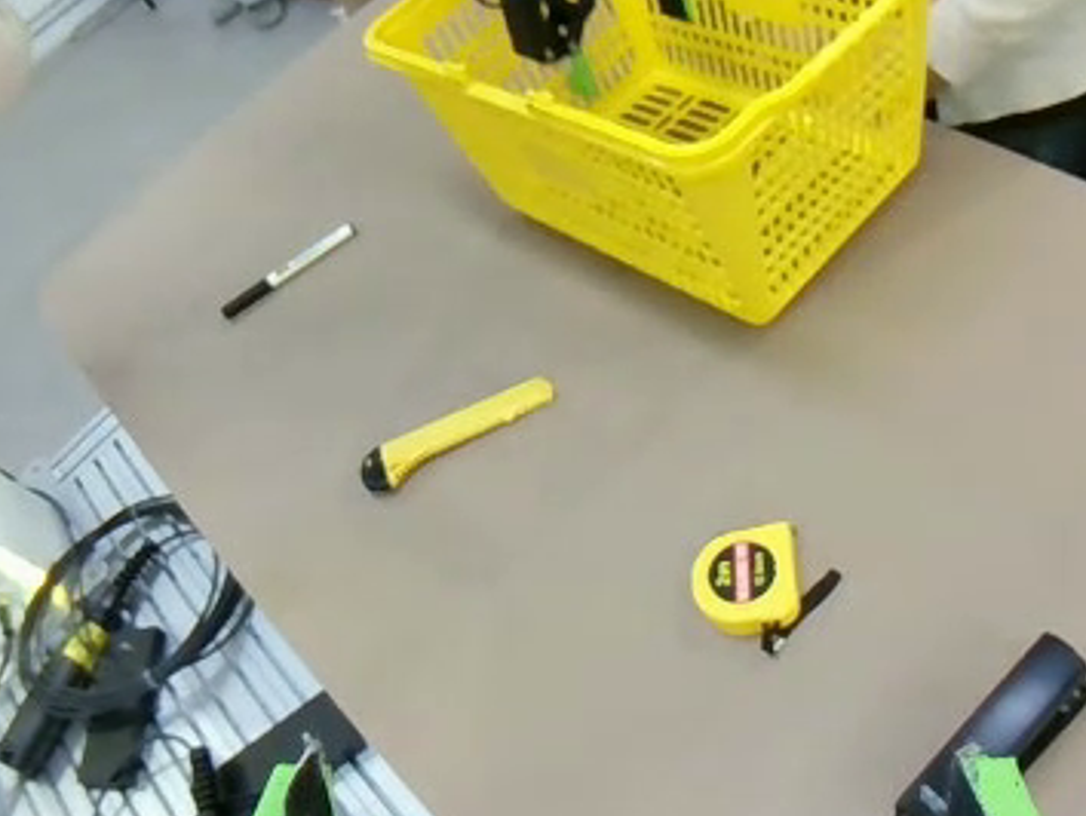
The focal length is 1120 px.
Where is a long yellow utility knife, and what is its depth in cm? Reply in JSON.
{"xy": [397, 458], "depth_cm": 74.7}
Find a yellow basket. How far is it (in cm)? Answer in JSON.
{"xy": [725, 145], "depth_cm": 56.7}
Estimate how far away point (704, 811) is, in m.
0.561
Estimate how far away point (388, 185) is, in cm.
96.4
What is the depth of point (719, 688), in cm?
59.9
